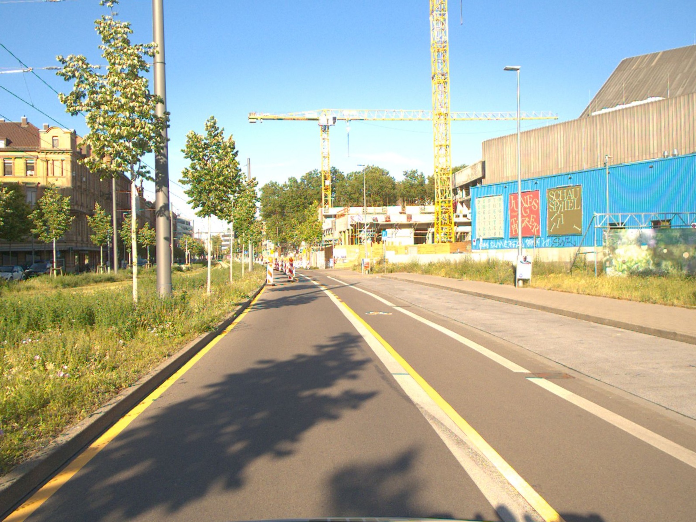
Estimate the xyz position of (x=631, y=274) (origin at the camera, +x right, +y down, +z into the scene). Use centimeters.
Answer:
(980, 44, 2460)

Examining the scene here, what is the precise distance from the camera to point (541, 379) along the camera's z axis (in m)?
9.27

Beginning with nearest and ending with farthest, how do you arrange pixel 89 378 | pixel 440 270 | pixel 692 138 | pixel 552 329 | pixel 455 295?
pixel 89 378 < pixel 552 329 < pixel 455 295 < pixel 440 270 < pixel 692 138

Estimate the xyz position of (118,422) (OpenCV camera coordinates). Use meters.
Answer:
(-2.14, 1.44, 6.50)

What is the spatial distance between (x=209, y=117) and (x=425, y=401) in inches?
760

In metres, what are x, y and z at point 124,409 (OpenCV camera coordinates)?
(-2.21, 1.40, 6.87)

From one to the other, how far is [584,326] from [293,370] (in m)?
7.99

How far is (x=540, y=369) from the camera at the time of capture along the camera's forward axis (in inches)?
404

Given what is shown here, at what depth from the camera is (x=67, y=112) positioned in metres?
13.8

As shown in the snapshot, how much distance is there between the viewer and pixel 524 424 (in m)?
6.69

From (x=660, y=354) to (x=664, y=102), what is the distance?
3043 inches

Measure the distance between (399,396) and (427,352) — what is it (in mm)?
3898

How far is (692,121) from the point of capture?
76936 mm

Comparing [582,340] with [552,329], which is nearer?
[582,340]

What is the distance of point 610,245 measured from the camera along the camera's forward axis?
29.1m

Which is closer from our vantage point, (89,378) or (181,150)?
(89,378)

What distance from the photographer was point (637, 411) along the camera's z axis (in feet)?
24.2

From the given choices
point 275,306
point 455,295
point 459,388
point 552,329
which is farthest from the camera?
point 455,295

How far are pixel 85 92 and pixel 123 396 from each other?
7.77 meters

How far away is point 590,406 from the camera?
761cm

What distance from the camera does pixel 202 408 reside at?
7204mm

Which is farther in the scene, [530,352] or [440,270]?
[440,270]

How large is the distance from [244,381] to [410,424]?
2.86m
